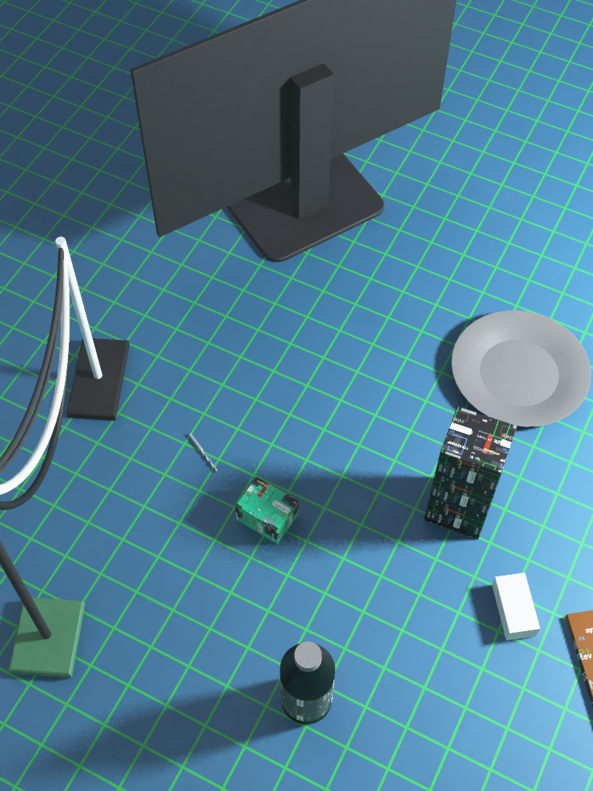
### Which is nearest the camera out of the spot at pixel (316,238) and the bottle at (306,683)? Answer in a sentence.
Of the spot at pixel (316,238) and the bottle at (306,683), the camera is closer to the bottle at (306,683).

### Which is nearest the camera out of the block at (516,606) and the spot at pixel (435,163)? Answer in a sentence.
Of the block at (516,606) and the spot at pixel (435,163), the camera is closer to the block at (516,606).

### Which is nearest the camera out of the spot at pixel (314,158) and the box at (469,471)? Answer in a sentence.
Of the spot at pixel (314,158) and the box at (469,471), the camera is closer to the box at (469,471).

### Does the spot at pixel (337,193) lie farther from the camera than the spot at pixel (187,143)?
Yes

